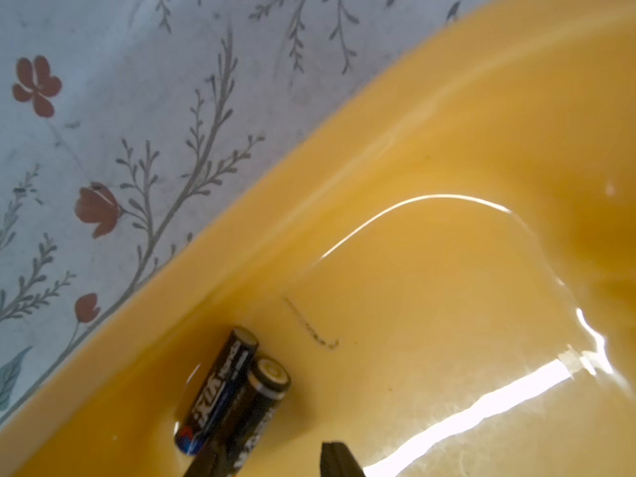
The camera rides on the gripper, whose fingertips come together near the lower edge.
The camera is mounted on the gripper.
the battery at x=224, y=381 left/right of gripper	Left.
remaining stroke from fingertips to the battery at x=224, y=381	1.7 cm.
